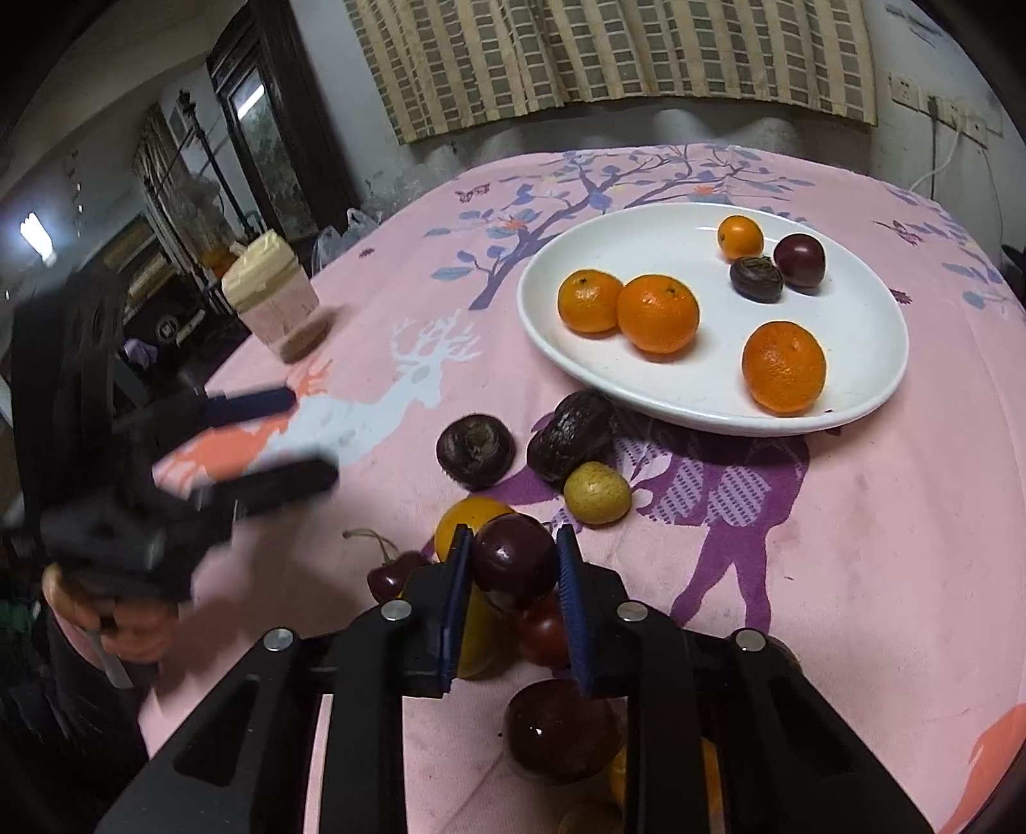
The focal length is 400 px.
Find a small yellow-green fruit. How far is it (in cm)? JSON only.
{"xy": [598, 493], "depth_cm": 15.0}
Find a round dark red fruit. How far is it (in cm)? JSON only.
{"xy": [513, 560], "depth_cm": 10.7}
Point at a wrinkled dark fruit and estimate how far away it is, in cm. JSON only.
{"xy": [757, 278], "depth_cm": 20.6}
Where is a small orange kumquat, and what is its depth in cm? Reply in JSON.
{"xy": [739, 236], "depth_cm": 22.7}
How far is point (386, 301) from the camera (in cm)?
35.8
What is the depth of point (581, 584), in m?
0.091
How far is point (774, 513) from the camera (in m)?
0.138
